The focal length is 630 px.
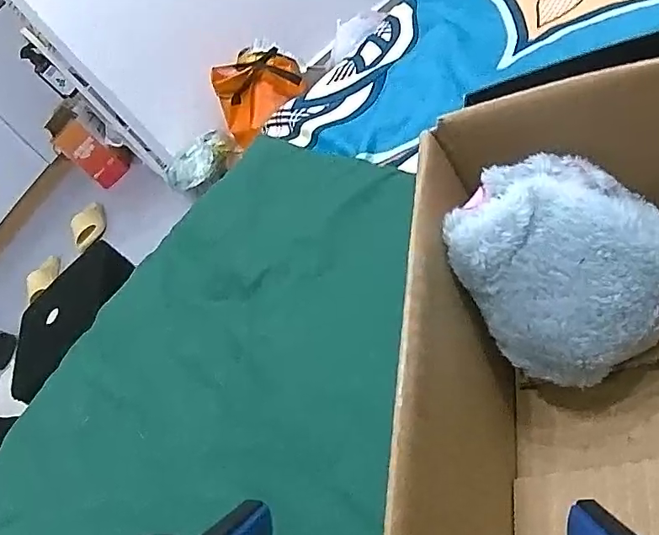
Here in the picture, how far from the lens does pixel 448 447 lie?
0.580 ft

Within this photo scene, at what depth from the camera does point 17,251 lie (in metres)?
2.171

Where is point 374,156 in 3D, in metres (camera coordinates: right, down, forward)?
(0.030, -0.078, 0.435)

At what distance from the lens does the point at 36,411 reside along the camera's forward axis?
0.498 metres

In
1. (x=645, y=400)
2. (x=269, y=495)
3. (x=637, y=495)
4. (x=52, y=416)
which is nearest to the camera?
(x=637, y=495)

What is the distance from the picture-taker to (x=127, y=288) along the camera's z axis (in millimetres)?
522

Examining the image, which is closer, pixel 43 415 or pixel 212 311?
pixel 212 311

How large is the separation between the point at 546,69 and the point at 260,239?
22.6cm

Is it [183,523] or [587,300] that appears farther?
[183,523]

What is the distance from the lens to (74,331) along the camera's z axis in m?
1.020

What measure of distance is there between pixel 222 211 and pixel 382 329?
0.222 m

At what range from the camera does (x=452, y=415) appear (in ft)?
0.610

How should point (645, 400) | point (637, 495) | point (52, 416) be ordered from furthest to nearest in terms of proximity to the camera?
1. point (52, 416)
2. point (645, 400)
3. point (637, 495)

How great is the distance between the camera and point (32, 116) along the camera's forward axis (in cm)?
220.0

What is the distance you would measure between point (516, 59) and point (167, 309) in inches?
12.37

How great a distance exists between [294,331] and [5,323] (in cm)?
182.1

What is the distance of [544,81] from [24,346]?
3.519ft

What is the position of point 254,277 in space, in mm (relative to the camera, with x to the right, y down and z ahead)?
(-51, 6, 427)

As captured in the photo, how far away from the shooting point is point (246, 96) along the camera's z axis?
1.271 m

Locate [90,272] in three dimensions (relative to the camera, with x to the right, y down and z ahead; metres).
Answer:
(-0.450, -0.001, 1.119)

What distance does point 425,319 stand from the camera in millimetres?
187

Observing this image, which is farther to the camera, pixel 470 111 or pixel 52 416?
pixel 52 416

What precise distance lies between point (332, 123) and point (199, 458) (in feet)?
0.900
